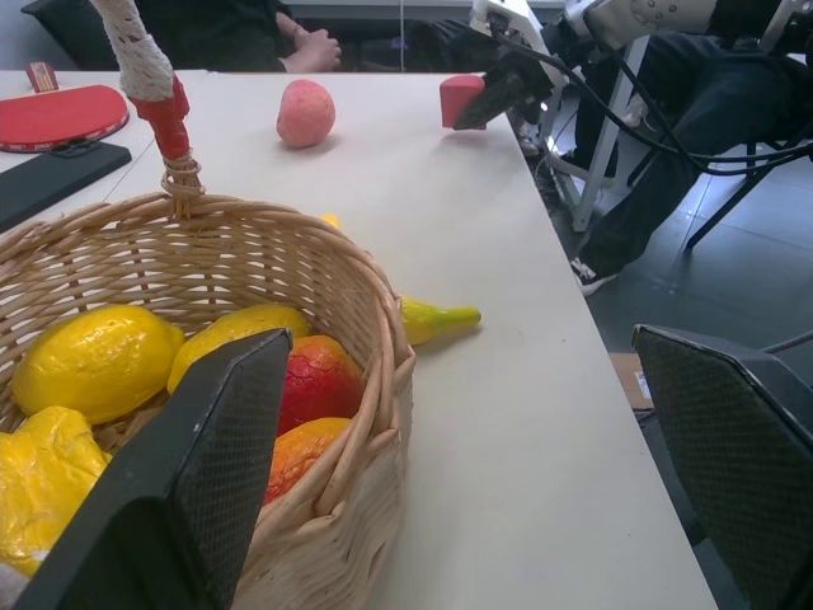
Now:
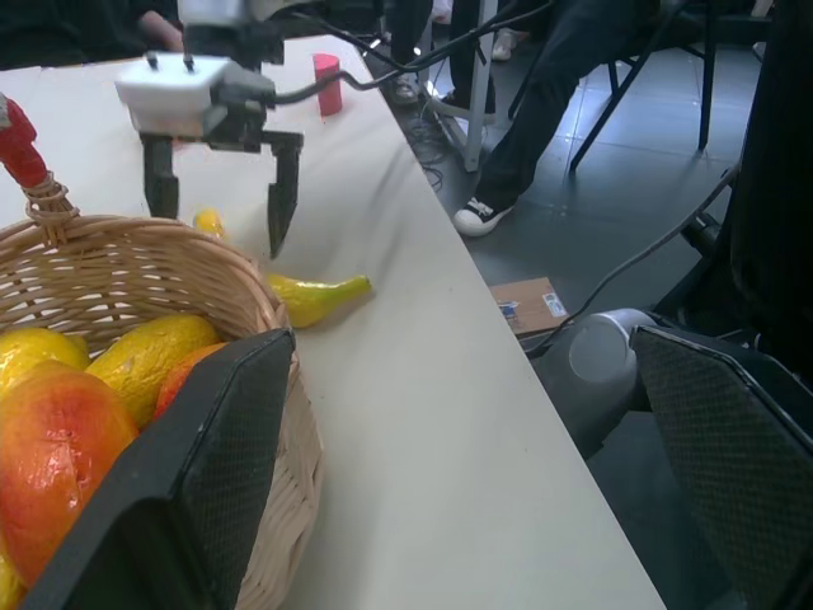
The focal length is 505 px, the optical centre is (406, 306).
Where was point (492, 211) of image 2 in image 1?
[594, 275]
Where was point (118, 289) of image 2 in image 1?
[221, 272]
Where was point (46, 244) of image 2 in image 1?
[170, 218]
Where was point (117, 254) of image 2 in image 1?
[229, 237]
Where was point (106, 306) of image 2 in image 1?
[205, 288]
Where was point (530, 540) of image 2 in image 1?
out of view
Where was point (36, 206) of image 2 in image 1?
[171, 178]
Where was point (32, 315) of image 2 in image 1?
[139, 286]
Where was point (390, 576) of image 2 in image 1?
out of view
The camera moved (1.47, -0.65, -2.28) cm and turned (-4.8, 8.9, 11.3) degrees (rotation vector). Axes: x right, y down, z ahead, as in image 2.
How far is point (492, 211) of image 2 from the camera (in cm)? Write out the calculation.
Match in image 1: (594, 275)
Lens distortion: small
With the camera's turn undone = (594, 275) rotated by (4.8, -8.9, -11.3) degrees = (498, 207)
Parallax in x = 498 - 492 = 6 px, too small to triangulate
Depth by eye: about 136.9 cm
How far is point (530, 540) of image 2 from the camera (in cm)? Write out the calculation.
Match in image 1: out of view, so can't triangulate
Depth by eye: about 24.4 cm
